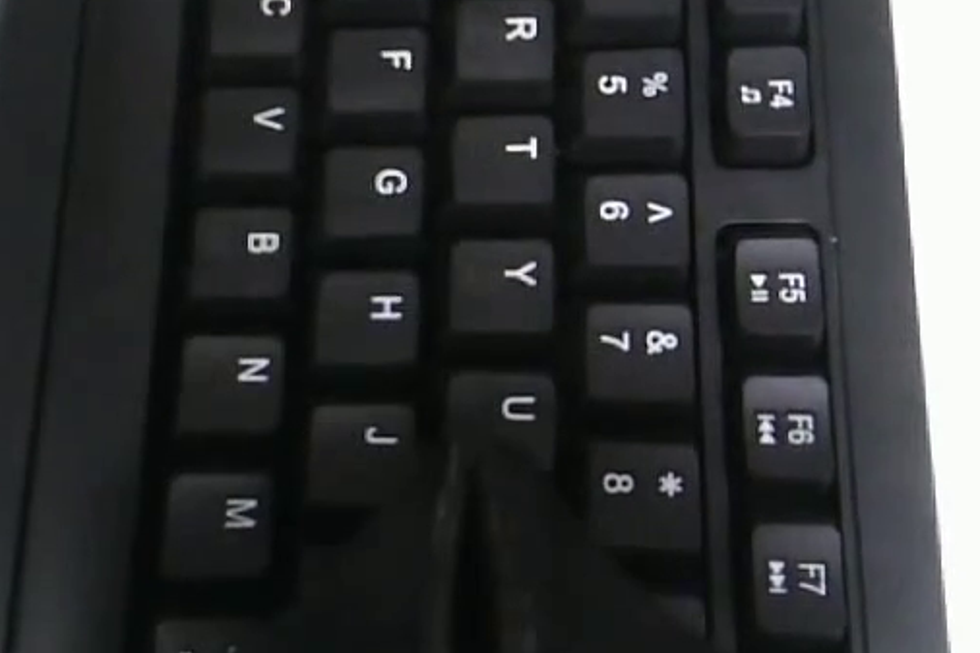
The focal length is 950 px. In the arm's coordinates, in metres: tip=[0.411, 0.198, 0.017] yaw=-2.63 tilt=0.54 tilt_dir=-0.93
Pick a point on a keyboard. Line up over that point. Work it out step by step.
Keyboard: at (367, 167)
Where the gripper would land: (472, 554)
Gap right in the picture ≈ -0.016 m
Gap up in the picture ≈ 0.055 m
Picture right, in the arm's axes = (cos(yaw), sin(yaw)) = (cos(-2.63), sin(-2.63)) = (-0.872, -0.490)
Picture up, in the arm's axes = (-sin(yaw), cos(yaw)) = (0.490, -0.872)
Move = gap right × picture right + gap up × picture up = -0.016 × (-0.872, -0.490) + 0.055 × (0.490, -0.872) = (0.041, -0.040) m
New position = tip + move = (0.411, 0.198) + (0.041, -0.040) = (0.452, 0.158) m
Distance to move = √(0.041² + (-0.040)²) = 0.057 m
Lined up already (within 0.02 m)? 0.057 ≥ 0.02, so no
